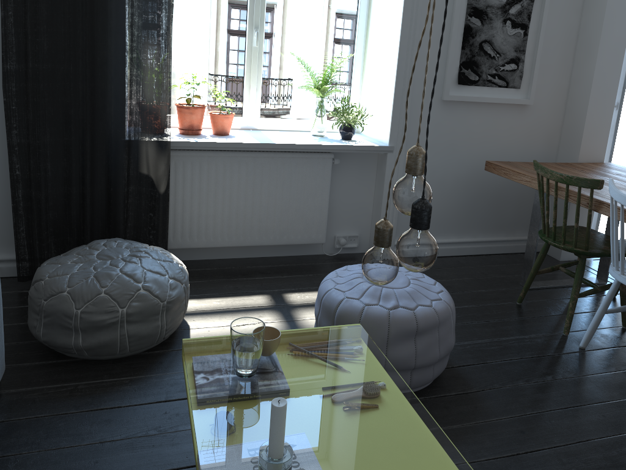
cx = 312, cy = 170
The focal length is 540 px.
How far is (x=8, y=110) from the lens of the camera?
263cm

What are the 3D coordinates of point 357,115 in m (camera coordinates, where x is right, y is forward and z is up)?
(0.29, 3.47, 0.36)

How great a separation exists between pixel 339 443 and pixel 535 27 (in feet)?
27.5

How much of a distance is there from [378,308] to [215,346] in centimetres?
939

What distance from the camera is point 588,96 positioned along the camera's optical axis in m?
3.58

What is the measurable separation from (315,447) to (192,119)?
27.6ft

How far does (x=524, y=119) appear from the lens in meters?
3.69

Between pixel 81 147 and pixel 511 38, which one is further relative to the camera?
pixel 511 38

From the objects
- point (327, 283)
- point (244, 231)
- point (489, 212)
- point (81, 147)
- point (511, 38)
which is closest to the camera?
point (327, 283)

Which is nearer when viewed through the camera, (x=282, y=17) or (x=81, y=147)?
(x=81, y=147)

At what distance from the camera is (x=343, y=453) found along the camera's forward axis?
947cm

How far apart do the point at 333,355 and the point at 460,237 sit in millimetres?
6804

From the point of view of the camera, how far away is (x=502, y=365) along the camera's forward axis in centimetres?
241

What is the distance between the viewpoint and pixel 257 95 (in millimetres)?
3587

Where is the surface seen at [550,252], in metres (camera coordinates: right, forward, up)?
(1.72, 3.90, -0.59)

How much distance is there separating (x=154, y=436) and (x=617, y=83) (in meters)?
3.47

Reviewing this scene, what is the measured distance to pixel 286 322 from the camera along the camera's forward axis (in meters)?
2.65

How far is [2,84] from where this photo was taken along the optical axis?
2.71 meters

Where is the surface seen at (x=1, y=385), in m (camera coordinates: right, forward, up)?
(-1.17, 2.02, -0.80)

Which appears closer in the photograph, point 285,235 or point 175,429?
point 175,429

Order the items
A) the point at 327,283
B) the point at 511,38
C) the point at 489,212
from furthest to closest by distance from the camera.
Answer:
the point at 489,212, the point at 511,38, the point at 327,283

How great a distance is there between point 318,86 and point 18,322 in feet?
6.96

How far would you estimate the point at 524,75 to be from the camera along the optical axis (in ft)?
11.9
